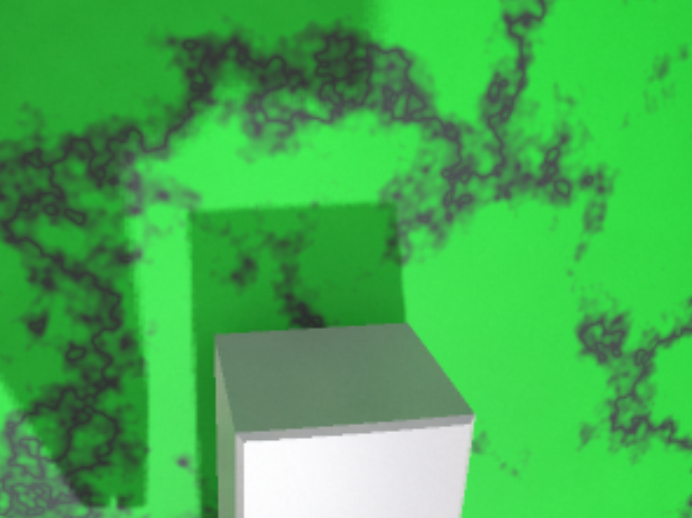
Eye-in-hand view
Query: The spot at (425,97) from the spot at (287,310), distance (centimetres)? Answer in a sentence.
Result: I'd say 3.9cm.
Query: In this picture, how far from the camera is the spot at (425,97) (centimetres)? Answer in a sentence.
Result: Its depth is about 12.9cm.
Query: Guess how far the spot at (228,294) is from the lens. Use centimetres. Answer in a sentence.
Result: It's about 13.1cm away.
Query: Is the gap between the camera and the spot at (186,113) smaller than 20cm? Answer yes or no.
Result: yes
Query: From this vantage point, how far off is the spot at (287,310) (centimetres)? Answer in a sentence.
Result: The depth is 13.4cm.
